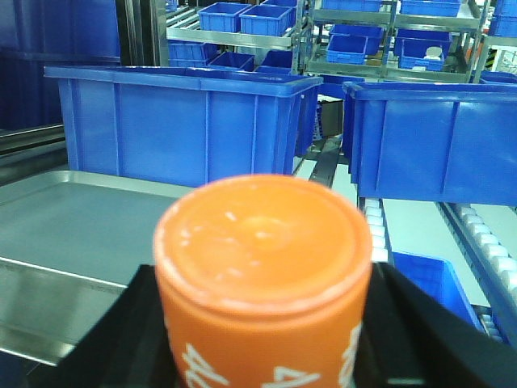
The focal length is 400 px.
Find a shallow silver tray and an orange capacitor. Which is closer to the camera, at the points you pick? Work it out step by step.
Shallow silver tray: pixel (81, 219), depth ≈ 47.6 cm
Orange capacitor: pixel (262, 243), depth ≈ 8.2 cm
Comparison: 8.2 < 47.6
Answer: orange capacitor
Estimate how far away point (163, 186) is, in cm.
57.2
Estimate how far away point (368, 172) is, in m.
0.651
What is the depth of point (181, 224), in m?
0.088
